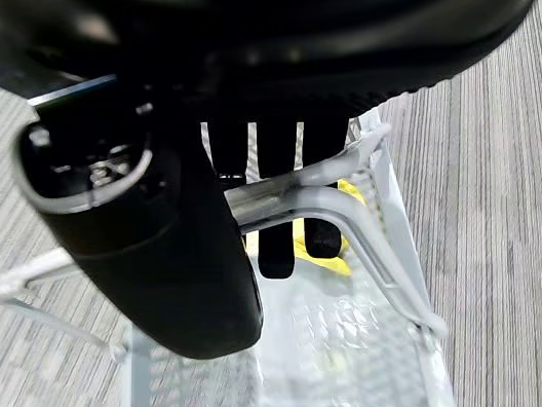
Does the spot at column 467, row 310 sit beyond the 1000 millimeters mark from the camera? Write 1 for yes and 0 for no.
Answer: 0
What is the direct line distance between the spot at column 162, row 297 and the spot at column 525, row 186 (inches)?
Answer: 31.0 inches
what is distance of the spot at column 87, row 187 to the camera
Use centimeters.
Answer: 5.2 centimeters
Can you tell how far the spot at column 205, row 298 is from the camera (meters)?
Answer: 0.070 meters
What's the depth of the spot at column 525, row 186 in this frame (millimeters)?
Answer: 647 millimeters
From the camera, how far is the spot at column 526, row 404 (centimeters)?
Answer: 47.8 centimeters
